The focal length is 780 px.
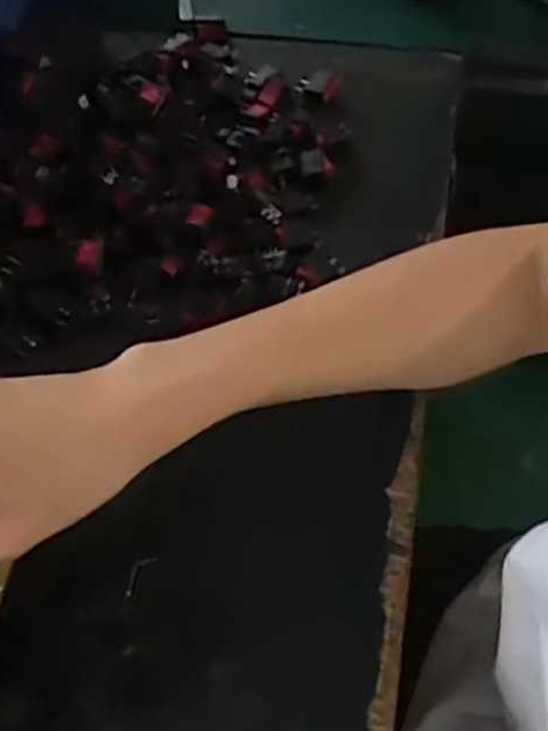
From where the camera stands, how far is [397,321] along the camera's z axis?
0.347 metres

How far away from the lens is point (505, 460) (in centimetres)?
107.1

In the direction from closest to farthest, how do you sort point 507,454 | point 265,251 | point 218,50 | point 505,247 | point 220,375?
1. point 220,375
2. point 505,247
3. point 265,251
4. point 218,50
5. point 507,454

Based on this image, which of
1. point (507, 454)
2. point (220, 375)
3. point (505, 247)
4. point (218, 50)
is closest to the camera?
point (220, 375)

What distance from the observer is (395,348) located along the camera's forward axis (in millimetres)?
353

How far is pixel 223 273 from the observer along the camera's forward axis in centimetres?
41.6

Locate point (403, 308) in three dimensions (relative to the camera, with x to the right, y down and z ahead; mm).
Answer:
(58, -26, 349)

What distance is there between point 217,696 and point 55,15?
0.415m

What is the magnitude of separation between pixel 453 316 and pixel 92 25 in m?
0.325

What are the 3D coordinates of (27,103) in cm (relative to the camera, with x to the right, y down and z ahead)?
(-14.9, -15.9, 47.6)

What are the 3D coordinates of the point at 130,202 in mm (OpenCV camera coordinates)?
(-78, -89, 429)

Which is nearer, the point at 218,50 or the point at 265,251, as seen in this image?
the point at 265,251

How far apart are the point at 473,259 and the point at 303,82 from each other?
0.578ft

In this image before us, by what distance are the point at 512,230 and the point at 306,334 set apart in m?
0.124

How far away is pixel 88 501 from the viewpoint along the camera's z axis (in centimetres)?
30.9

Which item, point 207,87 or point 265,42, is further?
point 265,42

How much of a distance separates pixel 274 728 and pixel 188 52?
1.241 ft

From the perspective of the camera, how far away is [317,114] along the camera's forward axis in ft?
1.527

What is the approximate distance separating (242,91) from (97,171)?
0.331ft

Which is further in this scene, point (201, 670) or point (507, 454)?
point (507, 454)

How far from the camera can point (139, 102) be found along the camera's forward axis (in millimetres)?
454

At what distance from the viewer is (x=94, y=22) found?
0.511 m

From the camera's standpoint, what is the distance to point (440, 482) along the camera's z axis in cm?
109.7
